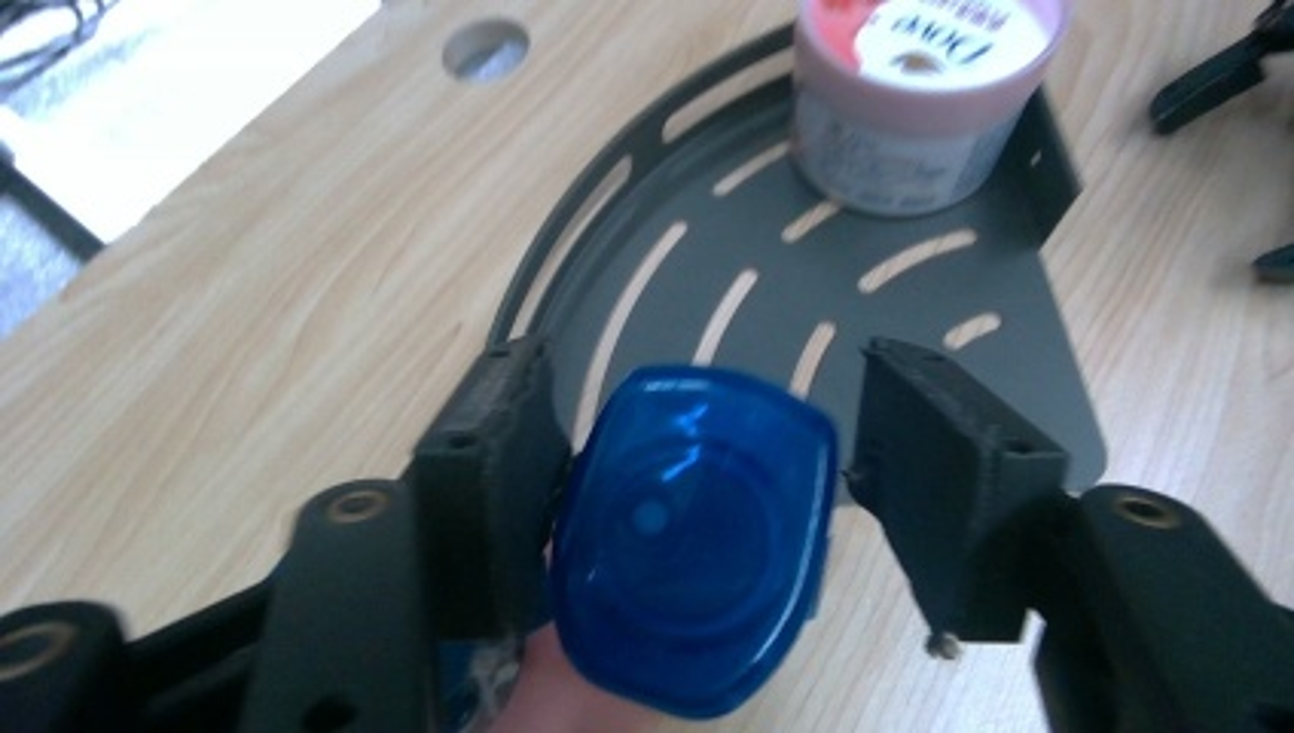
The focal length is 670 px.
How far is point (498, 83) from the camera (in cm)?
35.2
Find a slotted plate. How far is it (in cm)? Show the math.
Position in the image: (697, 267)
Opposite edges: (548, 224), (1040, 267)
Apparent span = √((1040 - 548)² + (267 - 224)²) = 494 px
Physical span ≈ 20.2 cm
Distance = focal length · physical span / apparent span = 670 · 20.2 / 494 = 27.4 cm
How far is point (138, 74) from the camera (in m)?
1.325
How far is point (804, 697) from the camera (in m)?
0.215
